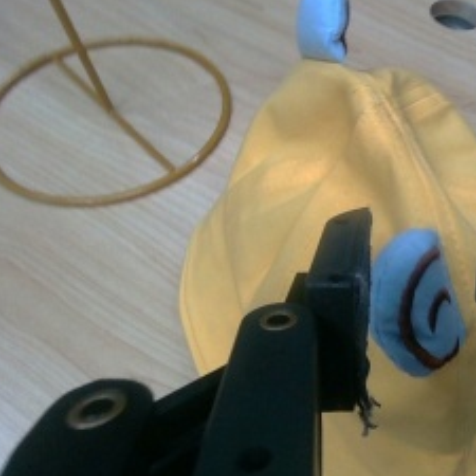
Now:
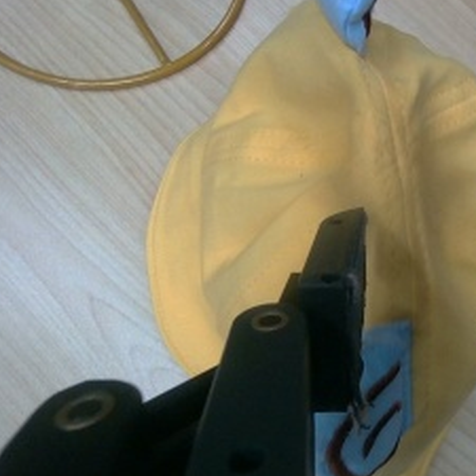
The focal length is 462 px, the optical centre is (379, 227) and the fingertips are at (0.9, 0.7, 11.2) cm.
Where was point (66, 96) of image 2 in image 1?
[91, 213]
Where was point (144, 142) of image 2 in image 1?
[164, 234]
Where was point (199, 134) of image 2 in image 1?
[214, 208]
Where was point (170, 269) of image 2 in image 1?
[207, 324]
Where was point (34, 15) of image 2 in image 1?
[58, 159]
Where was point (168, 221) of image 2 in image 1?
[197, 284]
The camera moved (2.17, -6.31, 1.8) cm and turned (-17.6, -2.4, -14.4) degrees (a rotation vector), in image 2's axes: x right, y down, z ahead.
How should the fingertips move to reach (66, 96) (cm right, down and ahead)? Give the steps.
Same point in image 1: (91, 213)
Lens distortion: small
Corrected for the turn = (91, 213) rotated by (17.6, 2.4, 14.4) degrees = (126, -7)
Shift in y = -7 - 96 = -103 px
Pixels from centre = -7 - 227 = -234 px
Depth = (focal length * move down - pixels from centre * move ahead) / shift = (462 * (-6.31) - (-234) * 1.8) / (-103) = (-2915.22 - (-421.2)) / (-103) = -2494.02 / (-103) = 24.2 cm
Right of the camera ≈ -16.6 cm
Down from the camera ≈ -7.0 cm
Offset = (right, down, depth) - fingertips = (-16.6, -7.0, 24.2) - (0.9, 0.7, 11.2) = (-17.5, -7.7, 13.0) cm
Between the fingers? no
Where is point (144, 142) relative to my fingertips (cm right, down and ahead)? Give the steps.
Same point in image 1: (164, 234)
Lens distortion: small
Corrected for the turn = (164, 234) rotated by (17.6, 2.4, 14.4) degrees = (198, 36)
Shift in y = 36 - 142 = -106 px
Pixels from centre = 36 - 227 = -191 px
Depth = (focal length * move down - pixels from centre * move ahead) / shift = (462 * (-6.31) - (-191) * 1.8) / (-106) = (-2915.22 - (-343.8)) / (-106) = -2571.42 / (-106) = 24.3 cm
Right of the camera = (x - centre x) * depth / focal length = (144 - 379) * 24.3 / 462 = -12.4 cm
Down from the camera = (y - centre y) * depth / focal length = (142 - 227) * 24.3 / 462 = -4.5 cm
Offset = (right, down, depth) - fingertips = (-12.4, -4.5, 24.3) - (0.9, 0.7, 11.2) = (-13.3, -5.2, 13.1) cm
Between the fingers? no
